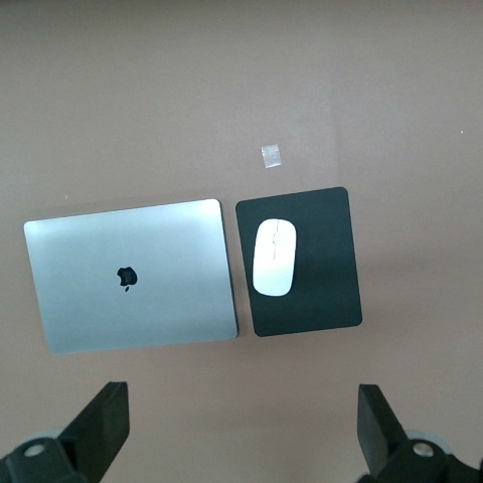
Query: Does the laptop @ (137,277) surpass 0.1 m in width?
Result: yes
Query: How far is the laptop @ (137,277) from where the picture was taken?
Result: ~58.7 cm
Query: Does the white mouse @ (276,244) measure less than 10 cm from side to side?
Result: yes
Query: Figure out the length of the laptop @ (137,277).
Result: ~30.5 cm
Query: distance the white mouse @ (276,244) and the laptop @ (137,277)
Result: ~21.6 cm
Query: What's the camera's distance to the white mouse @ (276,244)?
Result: ~55.7 cm
